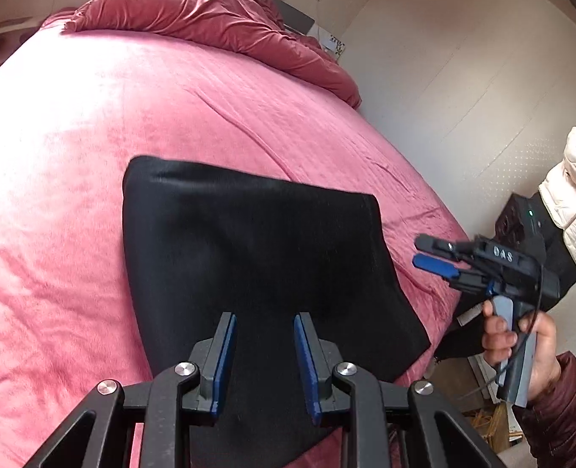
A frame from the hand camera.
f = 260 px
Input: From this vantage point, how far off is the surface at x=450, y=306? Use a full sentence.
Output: The surface at x=450, y=306 appears at a camera distance of 51.0 centimetres.
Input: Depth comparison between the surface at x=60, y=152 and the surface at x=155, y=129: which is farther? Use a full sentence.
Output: Comparing the surface at x=60, y=152 with the surface at x=155, y=129, the object at greater depth is the surface at x=155, y=129.
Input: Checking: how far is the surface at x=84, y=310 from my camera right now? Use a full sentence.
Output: The surface at x=84, y=310 sits 14.0 centimetres from the camera.
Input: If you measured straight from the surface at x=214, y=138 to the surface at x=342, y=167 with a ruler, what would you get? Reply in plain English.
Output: Straight-line distance, the surface at x=214, y=138 to the surface at x=342, y=167: 31.9 centimetres.
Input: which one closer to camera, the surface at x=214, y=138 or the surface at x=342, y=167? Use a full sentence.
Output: Between the surface at x=214, y=138 and the surface at x=342, y=167, the one that comes first in depth is the surface at x=214, y=138.
